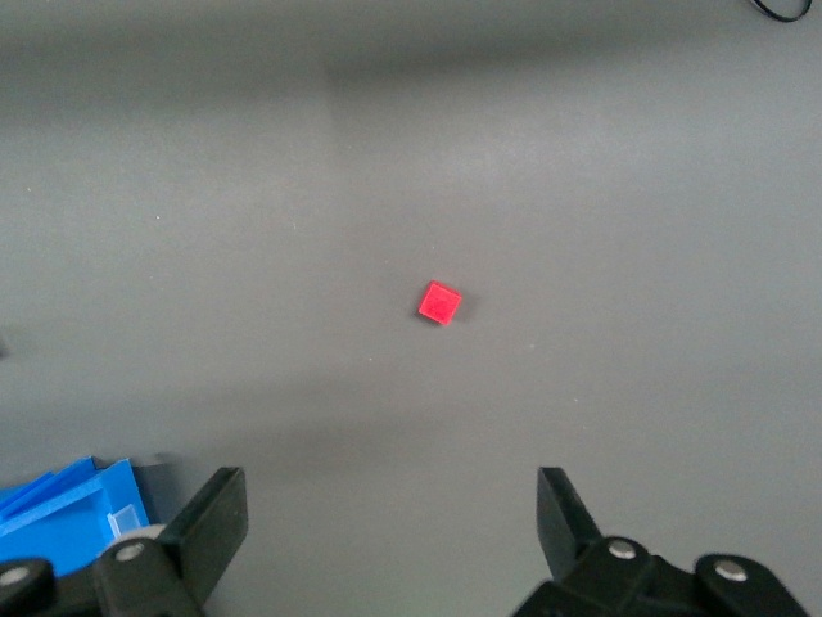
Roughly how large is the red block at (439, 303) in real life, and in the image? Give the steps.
True size ≈ 4.1 cm
Edges: (431, 319), (448, 287)
Size in the image = √((448 - 431)² + (319 - 287)²) = 36 px
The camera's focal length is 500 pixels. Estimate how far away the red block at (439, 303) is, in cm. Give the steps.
Distance = focal length · true size / size in the image = 500 · 4.1 / 36 = 56.9 cm
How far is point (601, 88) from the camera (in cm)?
53.6
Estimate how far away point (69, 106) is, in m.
0.541
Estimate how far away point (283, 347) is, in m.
0.583
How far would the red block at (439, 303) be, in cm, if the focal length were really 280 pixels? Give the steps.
Distance = focal length · true size / size in the image = 280 · 4.1 / 36 = 31.9 cm
